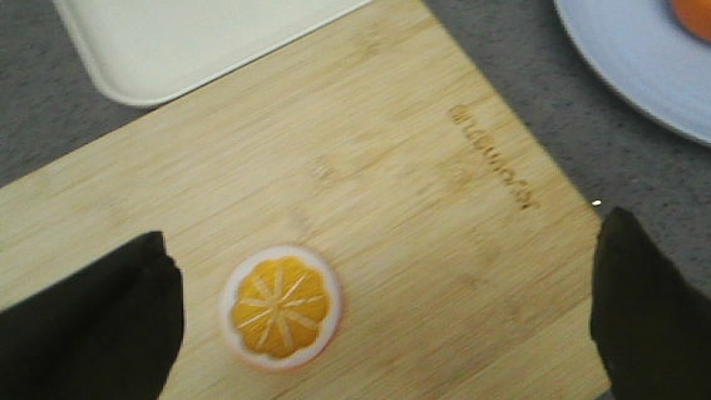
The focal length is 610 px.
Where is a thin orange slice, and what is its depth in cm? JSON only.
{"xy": [280, 304], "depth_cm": 29.0}
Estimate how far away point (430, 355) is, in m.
0.28
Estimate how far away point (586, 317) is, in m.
0.29
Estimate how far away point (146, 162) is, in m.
0.33
